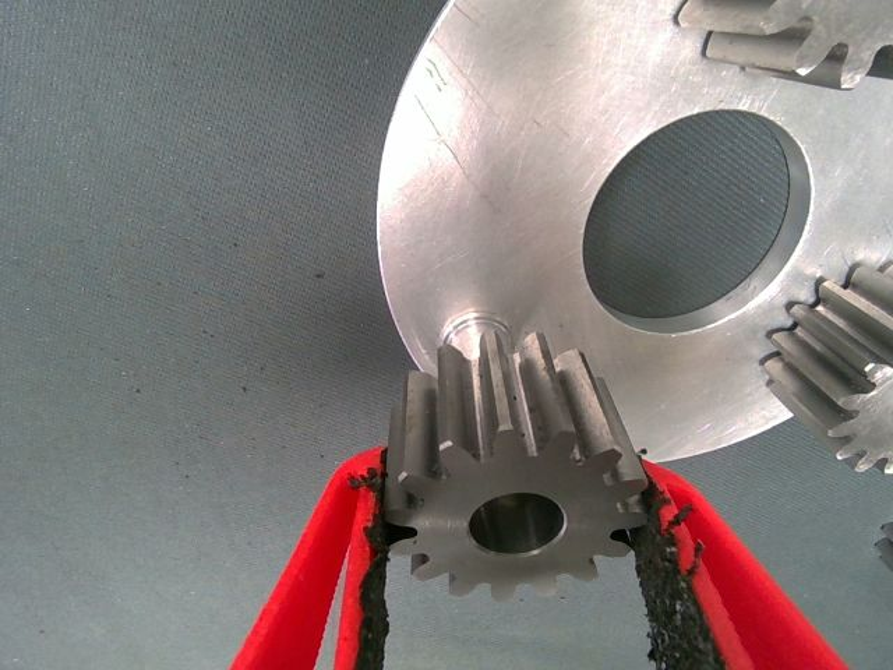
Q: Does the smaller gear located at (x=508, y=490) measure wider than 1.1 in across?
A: Yep
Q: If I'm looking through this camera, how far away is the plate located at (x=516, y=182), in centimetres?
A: ~11.1 cm
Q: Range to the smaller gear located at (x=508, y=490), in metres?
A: ~0.081 m
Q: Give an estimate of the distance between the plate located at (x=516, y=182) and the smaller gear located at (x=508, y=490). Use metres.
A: ~0.063 m
